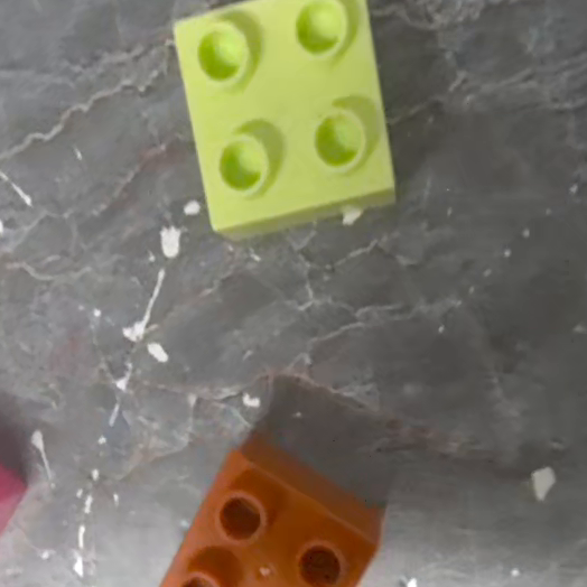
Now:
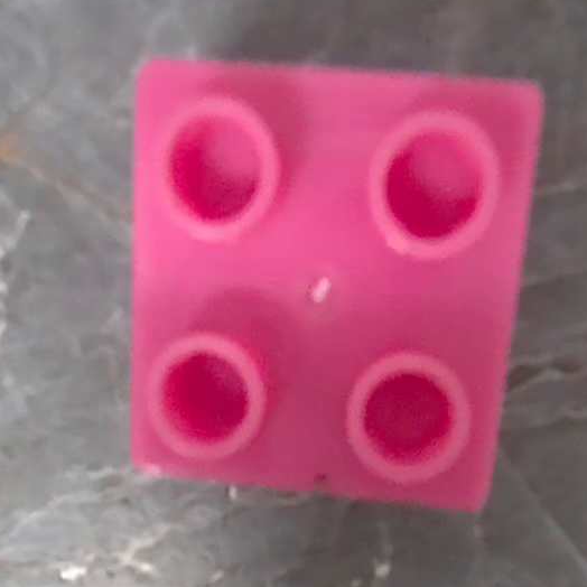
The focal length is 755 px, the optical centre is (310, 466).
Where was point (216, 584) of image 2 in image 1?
out of view
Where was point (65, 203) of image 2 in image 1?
out of view
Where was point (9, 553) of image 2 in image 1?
out of view
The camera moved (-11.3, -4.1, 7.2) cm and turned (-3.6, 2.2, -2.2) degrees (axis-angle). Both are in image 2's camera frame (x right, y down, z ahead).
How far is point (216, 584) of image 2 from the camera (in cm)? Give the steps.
In image 1: out of view, so can't triangulate
Depth: about 9.0 cm
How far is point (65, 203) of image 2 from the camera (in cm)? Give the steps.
In image 1: out of view, so can't triangulate
Depth: about 8.1 cm
